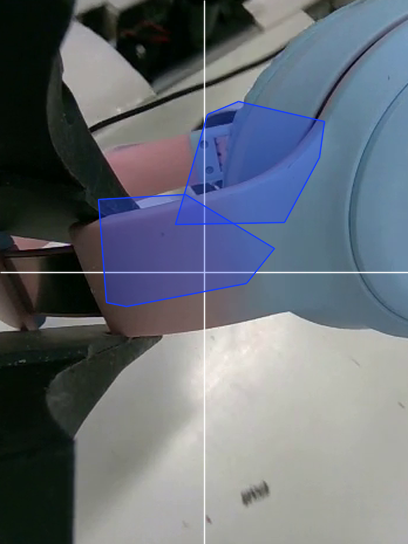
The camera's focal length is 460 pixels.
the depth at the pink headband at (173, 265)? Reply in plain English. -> 9.7 cm, roughly.
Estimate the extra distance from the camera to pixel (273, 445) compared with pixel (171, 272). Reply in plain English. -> 33.0 cm, approximately.
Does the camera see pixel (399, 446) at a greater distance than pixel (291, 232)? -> yes
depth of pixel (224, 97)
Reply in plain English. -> Approximately 59.3 cm.
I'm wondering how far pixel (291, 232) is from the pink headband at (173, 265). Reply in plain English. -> roughly 2.5 cm
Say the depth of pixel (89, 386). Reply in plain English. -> Maybe 8.5 cm.
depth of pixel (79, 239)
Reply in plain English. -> Depth: 9.9 cm.
